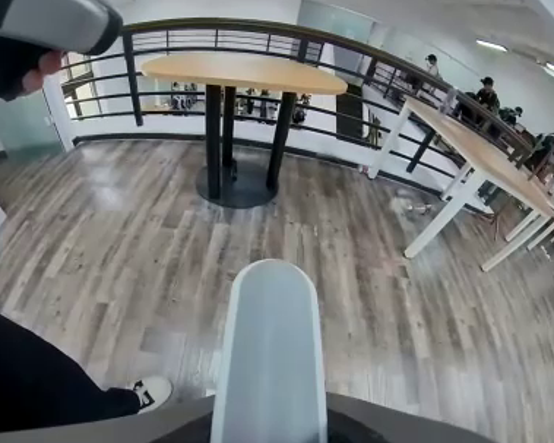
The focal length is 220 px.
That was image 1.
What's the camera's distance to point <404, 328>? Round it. Around 95 cm.
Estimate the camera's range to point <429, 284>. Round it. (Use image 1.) About 120 cm.
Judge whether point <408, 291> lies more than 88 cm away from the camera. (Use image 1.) yes
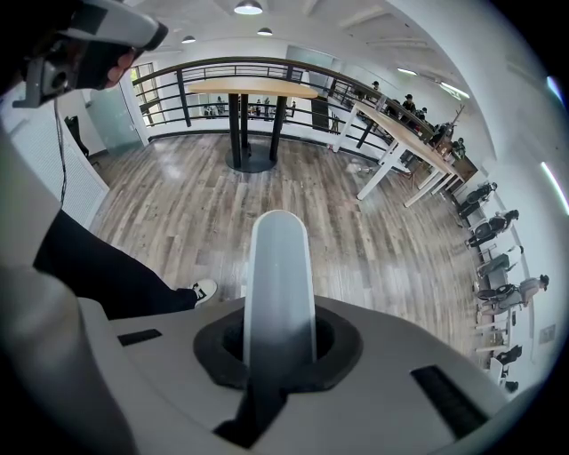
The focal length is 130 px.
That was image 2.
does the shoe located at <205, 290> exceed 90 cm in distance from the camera no
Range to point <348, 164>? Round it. Somewhere near 163 cm.
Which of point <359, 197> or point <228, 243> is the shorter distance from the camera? Point <228, 243> is closest.
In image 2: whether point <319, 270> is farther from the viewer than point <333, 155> no
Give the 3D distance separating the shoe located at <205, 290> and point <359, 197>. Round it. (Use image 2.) They're about 155 cm apart.
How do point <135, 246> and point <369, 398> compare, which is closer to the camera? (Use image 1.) The nearer one is point <369, 398>.
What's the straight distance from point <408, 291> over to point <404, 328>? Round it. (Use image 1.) About 25 cm apart.
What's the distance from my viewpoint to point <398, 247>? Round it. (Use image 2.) I'd say 110 cm.
